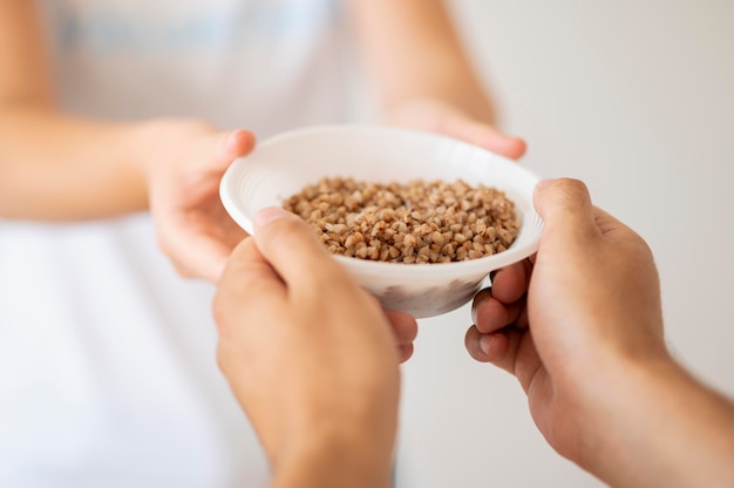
Question: Not the pixel distance, the real one: how far is point <393, 282> from the bowl rim located at <395, 266> (centimetres)?
Answer: 0.9 cm.

Question: i need the depth for point <503, 351>
A) 38.5 cm
B) 59.1 cm
Answer: B) 59.1 cm

Question: Estimate the camera's range to the bowl rim.
A) 78.5 cm
B) 51.3 cm
C) 120.2 cm
Answer: B) 51.3 cm

Question: Please compare point <269, 393> and point <543, 271> and say which is nearer to the camera.
A) point <269, 393>
B) point <543, 271>
Answer: A) point <269, 393>

Question: What distance separates point <393, 282> from the camera?
A) 29.0 cm
B) 51.9 cm
Answer: B) 51.9 cm

Question: Distance between point <543, 271> and point <269, 393> please
A) 7.9 cm
B) 14.9 cm
C) 4.2 cm
Answer: B) 14.9 cm

